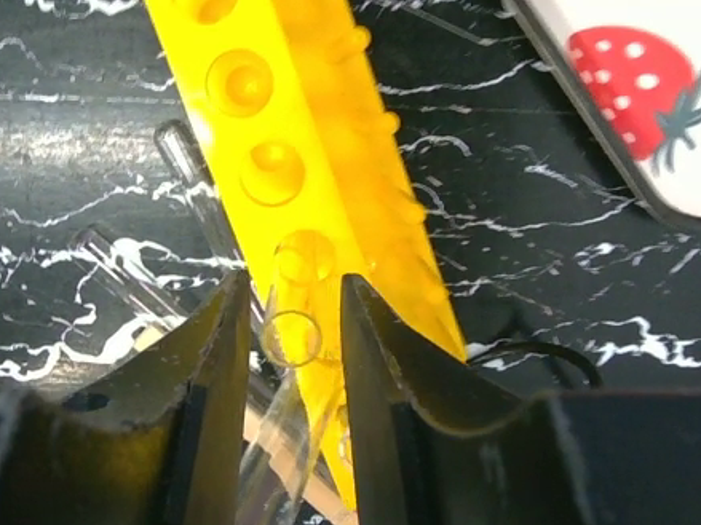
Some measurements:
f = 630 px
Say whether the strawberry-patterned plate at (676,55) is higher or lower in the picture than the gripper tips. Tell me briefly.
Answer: The strawberry-patterned plate at (676,55) is higher in the picture.
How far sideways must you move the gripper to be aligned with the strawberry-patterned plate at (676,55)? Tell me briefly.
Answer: 18.3 cm right, approximately.
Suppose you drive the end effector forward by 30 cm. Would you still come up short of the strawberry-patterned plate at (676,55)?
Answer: No
